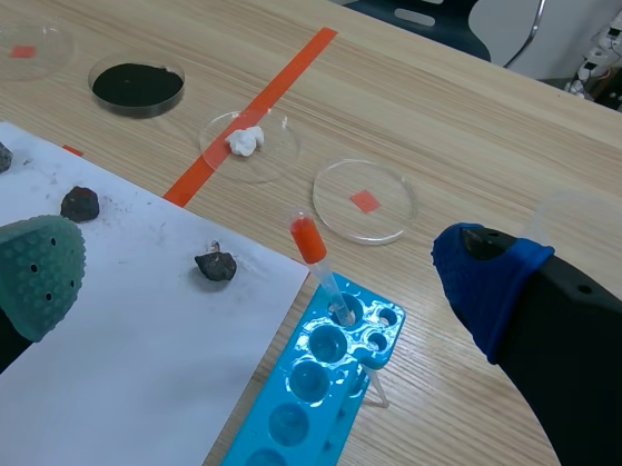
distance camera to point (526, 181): 16.9 inches
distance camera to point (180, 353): 11.1 inches
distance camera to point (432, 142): 17.3 inches
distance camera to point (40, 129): 14.6 inches
